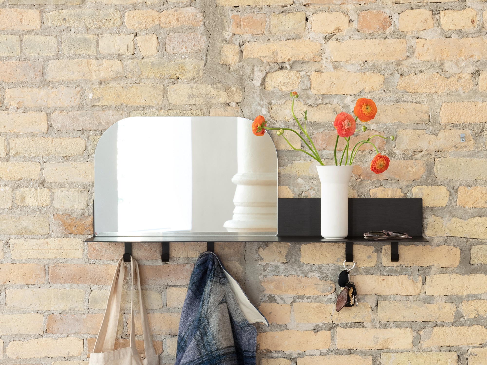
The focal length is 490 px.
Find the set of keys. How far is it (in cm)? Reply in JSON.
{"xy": [347, 290], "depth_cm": 133.8}
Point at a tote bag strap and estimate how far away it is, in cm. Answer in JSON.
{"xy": [142, 314], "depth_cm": 134.5}
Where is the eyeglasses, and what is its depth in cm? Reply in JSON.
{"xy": [385, 235], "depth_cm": 127.0}
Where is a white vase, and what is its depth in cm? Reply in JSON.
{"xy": [334, 200], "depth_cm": 127.8}
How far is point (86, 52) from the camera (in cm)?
136.0
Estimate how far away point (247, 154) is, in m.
1.353
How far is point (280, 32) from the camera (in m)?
1.357
